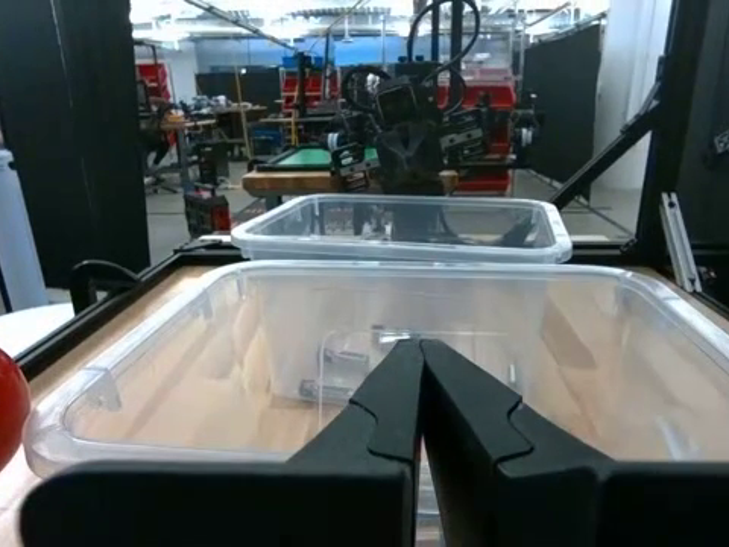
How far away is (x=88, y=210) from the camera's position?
2906 millimetres

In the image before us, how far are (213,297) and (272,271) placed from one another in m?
0.038

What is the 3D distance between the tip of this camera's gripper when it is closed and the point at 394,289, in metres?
0.201

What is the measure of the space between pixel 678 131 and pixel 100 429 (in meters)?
0.770

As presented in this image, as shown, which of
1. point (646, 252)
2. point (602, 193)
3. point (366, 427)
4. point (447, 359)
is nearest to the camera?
point (366, 427)

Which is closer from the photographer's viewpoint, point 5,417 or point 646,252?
point 5,417

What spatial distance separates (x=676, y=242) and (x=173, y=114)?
17.807ft

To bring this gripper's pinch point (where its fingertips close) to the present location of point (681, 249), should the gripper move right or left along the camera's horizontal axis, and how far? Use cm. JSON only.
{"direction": "right", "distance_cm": 42.7}

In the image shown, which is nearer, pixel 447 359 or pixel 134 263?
pixel 447 359

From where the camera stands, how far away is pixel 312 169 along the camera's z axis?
1.954 metres

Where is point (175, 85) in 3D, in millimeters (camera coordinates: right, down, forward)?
(-2083, -2069, 5480)

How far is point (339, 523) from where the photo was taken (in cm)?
3.6

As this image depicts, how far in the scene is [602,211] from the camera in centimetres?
473.2

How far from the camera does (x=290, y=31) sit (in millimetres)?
5093

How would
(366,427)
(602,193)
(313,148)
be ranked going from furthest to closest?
(602,193) → (313,148) → (366,427)

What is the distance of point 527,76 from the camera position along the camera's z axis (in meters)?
5.054

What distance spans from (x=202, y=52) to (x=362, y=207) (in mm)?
5613

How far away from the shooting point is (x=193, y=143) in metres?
5.435

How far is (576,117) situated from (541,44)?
85.7 centimetres

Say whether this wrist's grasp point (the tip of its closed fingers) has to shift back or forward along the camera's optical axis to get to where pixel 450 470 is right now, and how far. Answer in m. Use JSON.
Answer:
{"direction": "back", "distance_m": 0.030}

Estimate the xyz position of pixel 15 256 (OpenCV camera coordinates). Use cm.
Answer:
(-155.9, -7.8, 223.0)

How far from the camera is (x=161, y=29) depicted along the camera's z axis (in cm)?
525.1

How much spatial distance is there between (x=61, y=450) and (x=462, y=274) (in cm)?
22.2

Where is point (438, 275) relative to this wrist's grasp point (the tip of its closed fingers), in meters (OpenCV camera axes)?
(0.032, -0.019, 0.194)

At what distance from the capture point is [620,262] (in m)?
0.750

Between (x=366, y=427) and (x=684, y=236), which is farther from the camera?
(x=684, y=236)

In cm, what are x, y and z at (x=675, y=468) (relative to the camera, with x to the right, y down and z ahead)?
(2.3, 1.4, 3.5)
